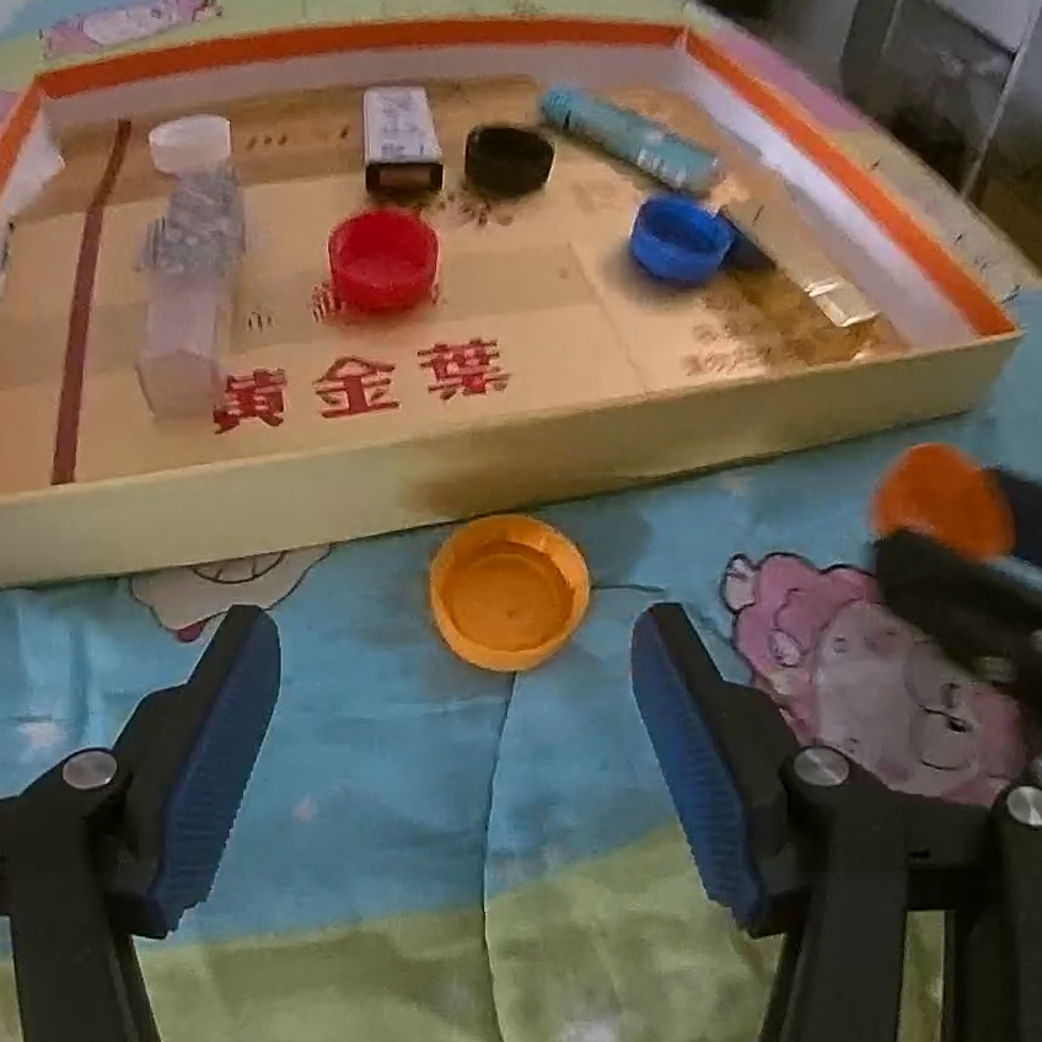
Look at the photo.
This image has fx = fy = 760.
[request] One person says the white cap @ <191, 140> is left of the lighter orange cap @ <508, 592> in the camera view; another says right. Which word did the mistaken person use: right or left?
[reply] right
[request] If you subtract the horizontal image position of the white cap @ <191, 140> from that of the lighter orange cap @ <508, 592>, measured from the left edge, is the result positive?
[reply] yes
[request] If a cord tied at the lens exactly reached the teal tube, would it be too short for the lighter orange cap @ <508, 592>?
[reply] no
[request] Which fits the blank to make this true, closer to or farther from: 'the white cap @ <191, 140> is ___ the camera than the lighter orange cap @ <508, 592>'?
[reply] farther from
